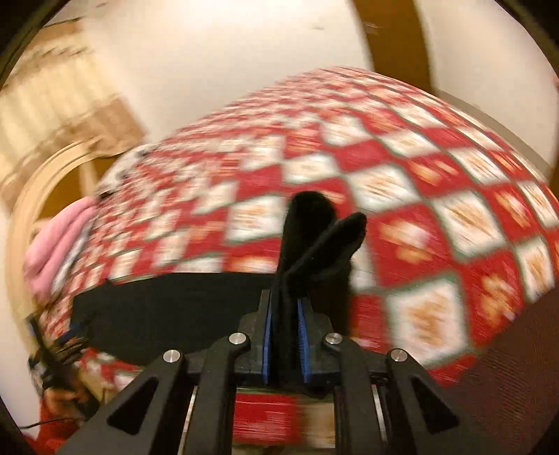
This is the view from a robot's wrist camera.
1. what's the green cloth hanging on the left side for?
The cloth hanging on the left is pink, not green, and its purpose isn't clear from the photo.
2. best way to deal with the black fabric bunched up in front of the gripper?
Pinch the raised fold firmly and lift slowly, since it's soft and the rest of the fabric may drag across the bed.
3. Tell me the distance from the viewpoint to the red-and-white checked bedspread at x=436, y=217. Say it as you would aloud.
Twenty-two centimetres
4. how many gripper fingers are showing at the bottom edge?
Two gripper fingers are visible at the bottom edge.
